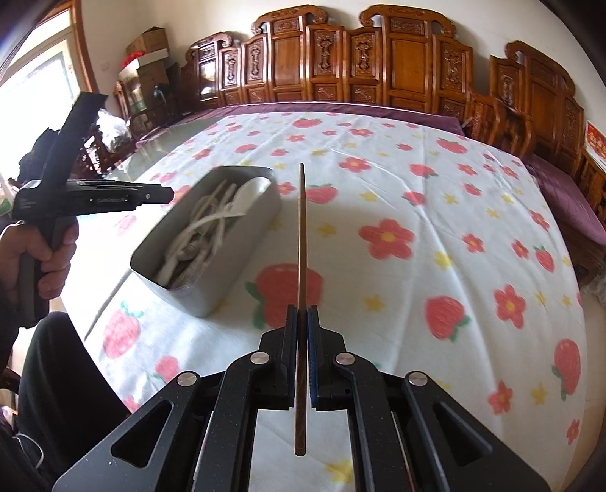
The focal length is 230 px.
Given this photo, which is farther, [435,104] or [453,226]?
[435,104]

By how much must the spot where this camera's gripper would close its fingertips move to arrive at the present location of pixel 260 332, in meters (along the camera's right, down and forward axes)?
(-0.041, 0.038, 0.084)

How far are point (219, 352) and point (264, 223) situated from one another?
165 millimetres

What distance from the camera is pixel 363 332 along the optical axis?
0.20 metres

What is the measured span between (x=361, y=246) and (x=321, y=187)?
133 mm

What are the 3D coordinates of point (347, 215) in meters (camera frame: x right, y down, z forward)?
(0.061, -0.052, 0.302)

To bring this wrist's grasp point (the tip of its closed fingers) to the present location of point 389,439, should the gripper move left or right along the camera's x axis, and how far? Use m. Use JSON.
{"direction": "right", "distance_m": 0.021}

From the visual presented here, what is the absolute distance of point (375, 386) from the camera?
6.4cm

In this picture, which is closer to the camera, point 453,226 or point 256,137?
point 453,226

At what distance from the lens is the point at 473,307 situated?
0.20m

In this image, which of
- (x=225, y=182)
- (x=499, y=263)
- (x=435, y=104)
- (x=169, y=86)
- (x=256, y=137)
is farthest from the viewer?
(x=169, y=86)

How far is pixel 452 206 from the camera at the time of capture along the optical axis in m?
0.29

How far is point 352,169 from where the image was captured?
1.238ft

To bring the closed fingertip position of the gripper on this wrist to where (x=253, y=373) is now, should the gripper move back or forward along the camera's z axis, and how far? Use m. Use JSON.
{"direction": "back", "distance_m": 0.058}

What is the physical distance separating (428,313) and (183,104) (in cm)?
222.2

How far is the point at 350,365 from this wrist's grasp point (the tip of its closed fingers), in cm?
5.7

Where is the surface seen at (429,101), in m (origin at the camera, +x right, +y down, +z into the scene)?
(0.654, -0.787, 0.866)

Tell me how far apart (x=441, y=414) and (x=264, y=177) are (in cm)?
32.3

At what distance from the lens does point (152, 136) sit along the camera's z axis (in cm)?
123.0

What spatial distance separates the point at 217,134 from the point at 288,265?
56.8 centimetres

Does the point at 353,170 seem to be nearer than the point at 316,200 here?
No

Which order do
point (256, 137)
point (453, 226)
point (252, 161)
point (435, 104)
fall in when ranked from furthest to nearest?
point (435, 104)
point (256, 137)
point (252, 161)
point (453, 226)

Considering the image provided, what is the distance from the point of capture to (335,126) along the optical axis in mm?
524

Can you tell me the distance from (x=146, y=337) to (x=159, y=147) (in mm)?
749

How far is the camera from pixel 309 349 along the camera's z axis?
8.8 cm

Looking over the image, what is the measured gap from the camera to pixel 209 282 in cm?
21.2

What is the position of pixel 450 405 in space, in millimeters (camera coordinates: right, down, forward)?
(46, 46, 50)
